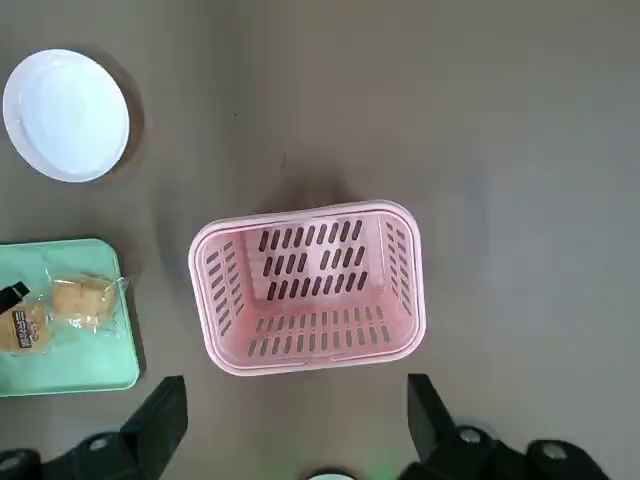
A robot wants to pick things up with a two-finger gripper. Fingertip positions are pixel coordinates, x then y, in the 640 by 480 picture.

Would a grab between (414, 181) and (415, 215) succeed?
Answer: No

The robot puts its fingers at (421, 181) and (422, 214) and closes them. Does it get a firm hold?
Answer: No

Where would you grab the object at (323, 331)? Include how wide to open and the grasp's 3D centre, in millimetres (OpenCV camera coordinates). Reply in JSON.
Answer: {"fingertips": [[298, 199], [302, 227]], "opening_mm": 35, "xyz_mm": [-26, -34, 471]}

